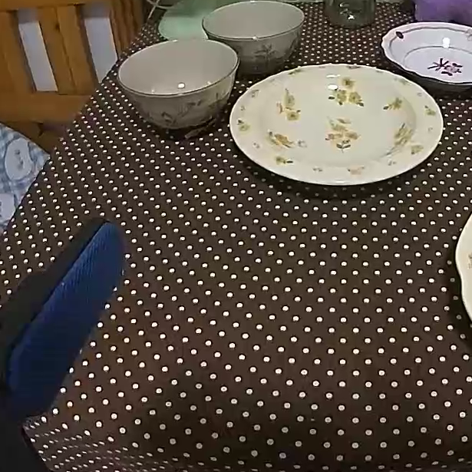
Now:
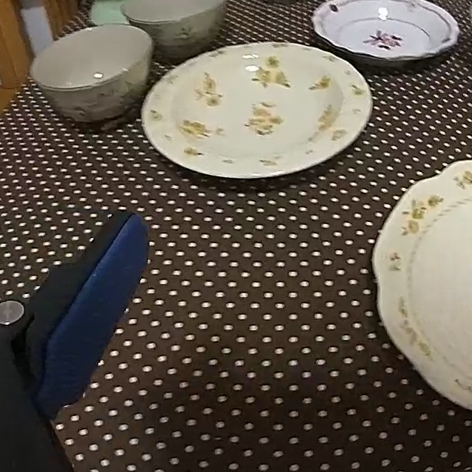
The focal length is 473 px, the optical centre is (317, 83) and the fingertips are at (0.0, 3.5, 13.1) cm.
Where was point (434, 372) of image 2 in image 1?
out of view
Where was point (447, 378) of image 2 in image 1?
out of view
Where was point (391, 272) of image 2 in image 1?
[470, 269]
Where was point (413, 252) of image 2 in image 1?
out of view
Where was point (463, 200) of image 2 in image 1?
out of view
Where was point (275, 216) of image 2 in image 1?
[359, 222]
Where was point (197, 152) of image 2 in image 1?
[287, 160]
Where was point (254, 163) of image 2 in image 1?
[342, 171]
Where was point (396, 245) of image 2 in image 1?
out of view
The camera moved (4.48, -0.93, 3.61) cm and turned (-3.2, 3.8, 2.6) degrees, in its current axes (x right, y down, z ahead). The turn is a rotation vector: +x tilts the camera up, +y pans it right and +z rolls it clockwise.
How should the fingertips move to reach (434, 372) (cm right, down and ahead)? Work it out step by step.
In image 1: out of view, so can't triangulate
Depth by eye: about 21.0 cm
Right of the camera: about 6.2 cm
Down from the camera: about 15.3 cm
Offset = (right, down, depth) - fingertips = (6.2, 15.3, 21.0) - (0.0, 3.5, 13.1) = (6.2, 11.8, 7.9) cm
Between the fingers? no
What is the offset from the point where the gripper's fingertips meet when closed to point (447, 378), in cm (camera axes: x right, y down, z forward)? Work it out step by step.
In image 1: out of view, so can't triangulate
Depth by eye: about 20.8 cm
Right of the camera: about 6.8 cm
Down from the camera: about 15.6 cm
Offset = (right, down, depth) - fingertips = (6.8, 15.6, 20.8) - (0.0, 3.5, 13.1) = (6.8, 12.1, 7.7) cm
Between the fingers? no
